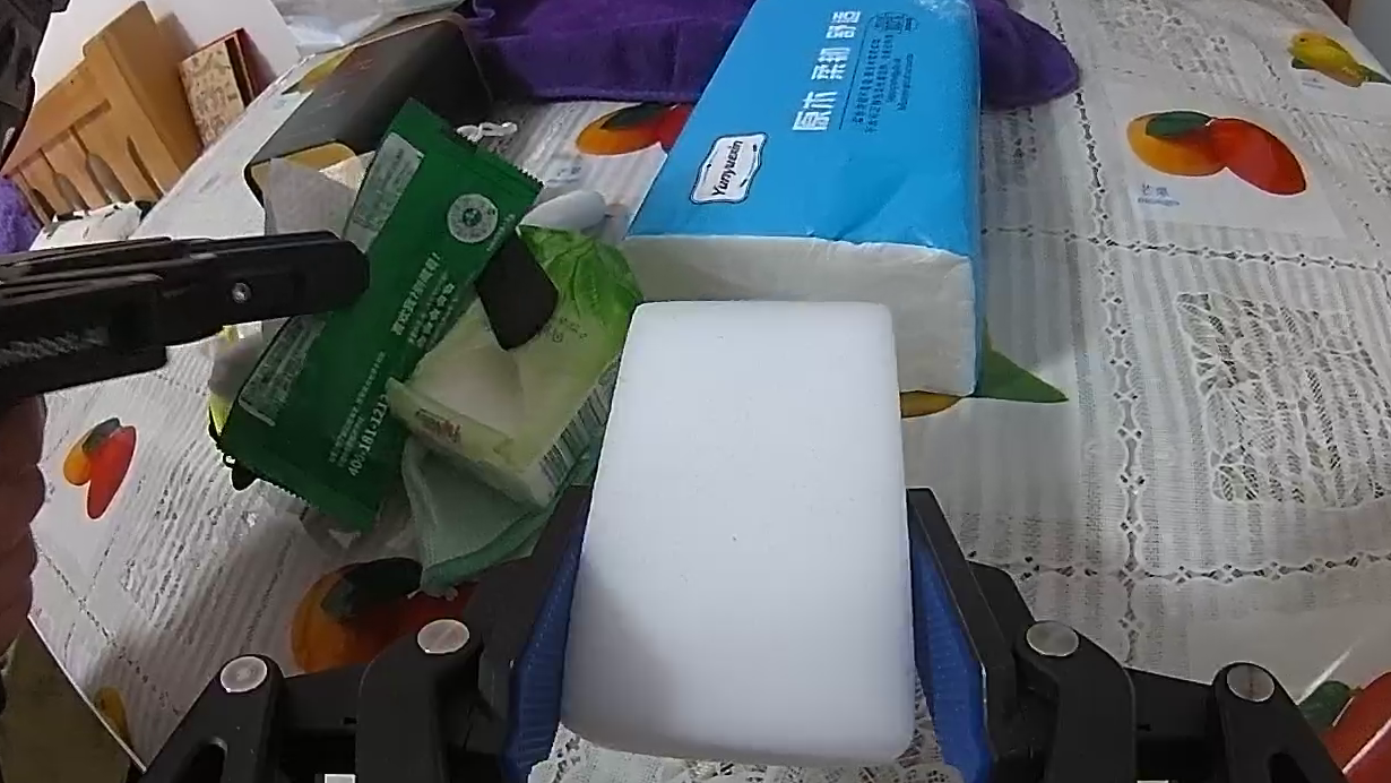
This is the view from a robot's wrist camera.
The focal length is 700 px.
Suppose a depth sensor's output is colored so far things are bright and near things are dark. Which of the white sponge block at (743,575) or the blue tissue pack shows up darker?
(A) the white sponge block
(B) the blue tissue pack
A
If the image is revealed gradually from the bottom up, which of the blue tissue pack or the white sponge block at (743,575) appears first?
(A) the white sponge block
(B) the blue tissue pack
A
